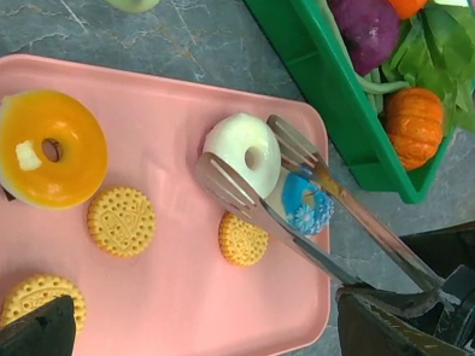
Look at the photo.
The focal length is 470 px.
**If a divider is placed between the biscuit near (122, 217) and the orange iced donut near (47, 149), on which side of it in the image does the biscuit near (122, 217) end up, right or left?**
Right

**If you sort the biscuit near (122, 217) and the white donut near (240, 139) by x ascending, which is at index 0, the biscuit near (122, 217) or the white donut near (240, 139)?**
The biscuit

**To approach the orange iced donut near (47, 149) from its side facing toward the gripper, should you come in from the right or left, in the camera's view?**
Right

